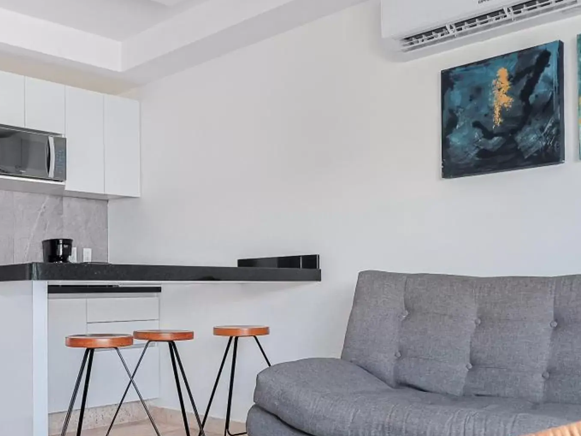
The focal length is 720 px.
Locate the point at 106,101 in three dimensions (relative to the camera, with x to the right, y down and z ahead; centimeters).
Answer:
(-132, -84, 514)

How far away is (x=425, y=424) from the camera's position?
7.93 feet

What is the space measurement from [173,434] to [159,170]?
1.89 metres

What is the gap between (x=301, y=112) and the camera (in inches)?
171

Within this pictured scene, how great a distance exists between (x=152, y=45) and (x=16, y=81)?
92 centimetres

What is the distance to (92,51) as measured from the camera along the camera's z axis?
4869 millimetres

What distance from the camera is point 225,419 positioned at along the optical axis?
4397 millimetres

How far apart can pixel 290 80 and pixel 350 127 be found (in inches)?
21.2

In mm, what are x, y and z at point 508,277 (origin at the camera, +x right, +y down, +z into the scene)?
(867, 251, 3141)

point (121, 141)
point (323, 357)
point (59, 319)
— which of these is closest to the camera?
point (323, 357)

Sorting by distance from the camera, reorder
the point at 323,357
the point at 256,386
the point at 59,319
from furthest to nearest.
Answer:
the point at 59,319 → the point at 323,357 → the point at 256,386

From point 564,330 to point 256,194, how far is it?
2133 millimetres

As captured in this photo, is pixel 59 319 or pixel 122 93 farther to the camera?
pixel 122 93

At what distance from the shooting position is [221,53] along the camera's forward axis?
4.77 metres

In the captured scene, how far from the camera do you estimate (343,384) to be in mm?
2849

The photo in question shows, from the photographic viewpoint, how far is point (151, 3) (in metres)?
4.39

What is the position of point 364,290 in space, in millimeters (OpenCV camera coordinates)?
(321, 333, 3364)

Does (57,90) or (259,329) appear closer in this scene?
(259,329)

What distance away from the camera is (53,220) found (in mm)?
5143

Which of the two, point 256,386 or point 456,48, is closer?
point 256,386

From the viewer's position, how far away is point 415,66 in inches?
151

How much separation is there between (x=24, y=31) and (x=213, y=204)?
1.62m

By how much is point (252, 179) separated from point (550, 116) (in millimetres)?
1785
